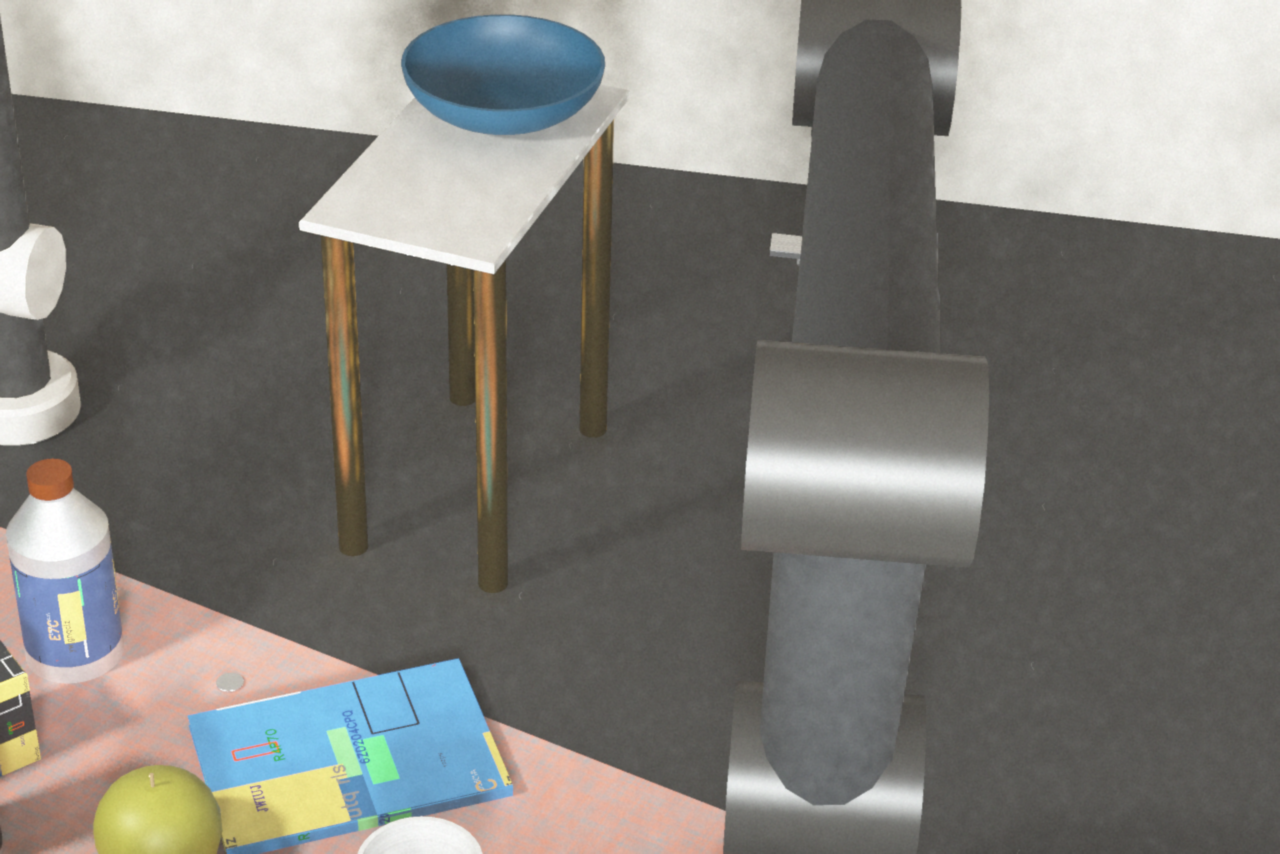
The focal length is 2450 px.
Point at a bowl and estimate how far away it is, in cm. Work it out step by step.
Pixel: (503, 72)
Edge pixels: (403, 74), (603, 74)
Apparent size = 603 - 403 = 200 px
True size: about 14.5 cm
Depth = focal length * true size / apparent size = 2450 * 14.5 / 200 = 177.6 cm
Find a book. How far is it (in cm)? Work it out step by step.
Pixel: (347, 757)
Edge pixels: (209, 787), (486, 724)
Apparent size = sqrt((486 - 209)^2 + (787 - 724)^2) = 284 px
True size: about 19.2 cm
Depth = focal length * true size / apparent size = 2450 * 19.2 / 284 = 165.6 cm
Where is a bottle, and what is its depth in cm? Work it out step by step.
Pixel: (64, 579)
Edge pixels: (13, 578), (112, 563)
Apparent size = sqrt((112 - 13)^2 + (578 - 563)^2) = 100 px
True size: about 6.7 cm
Depth = focal length * true size / apparent size = 2450 * 6.7 / 100 = 164.2 cm
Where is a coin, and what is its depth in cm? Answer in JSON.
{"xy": [229, 682], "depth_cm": 173.0}
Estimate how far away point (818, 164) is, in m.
1.50
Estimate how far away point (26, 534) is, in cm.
166.4
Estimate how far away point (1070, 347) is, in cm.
210.1
